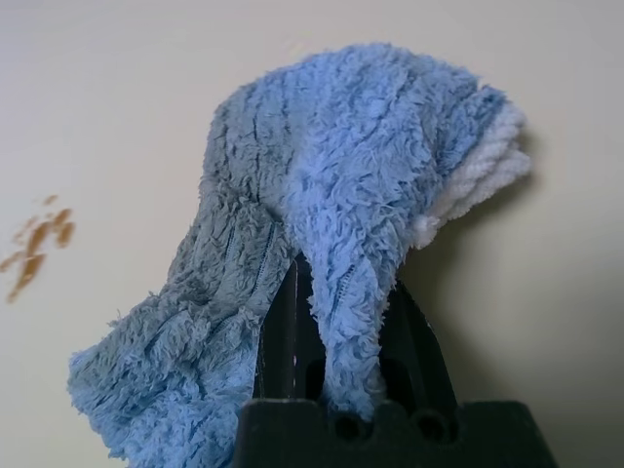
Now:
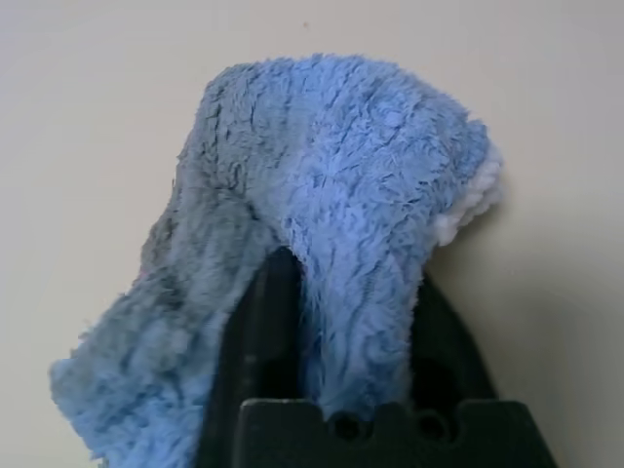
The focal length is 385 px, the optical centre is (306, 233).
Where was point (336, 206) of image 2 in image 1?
moved
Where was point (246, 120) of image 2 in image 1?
moved
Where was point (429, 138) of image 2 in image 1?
moved
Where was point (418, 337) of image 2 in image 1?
on the gripper
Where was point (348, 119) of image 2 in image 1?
moved
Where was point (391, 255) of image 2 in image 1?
moved
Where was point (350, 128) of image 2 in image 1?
moved
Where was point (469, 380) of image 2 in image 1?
on the gripper
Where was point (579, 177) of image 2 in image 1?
out of view
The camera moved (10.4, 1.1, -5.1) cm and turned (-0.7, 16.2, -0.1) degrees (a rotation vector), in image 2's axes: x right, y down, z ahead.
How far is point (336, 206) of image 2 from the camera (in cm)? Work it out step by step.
Same point in image 1: it moved, so can't triangulate
Estimated depth ≈ 9.0 cm
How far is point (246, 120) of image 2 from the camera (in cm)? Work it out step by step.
Same point in image 1: it moved, so can't triangulate
Estimated depth ≈ 12.0 cm
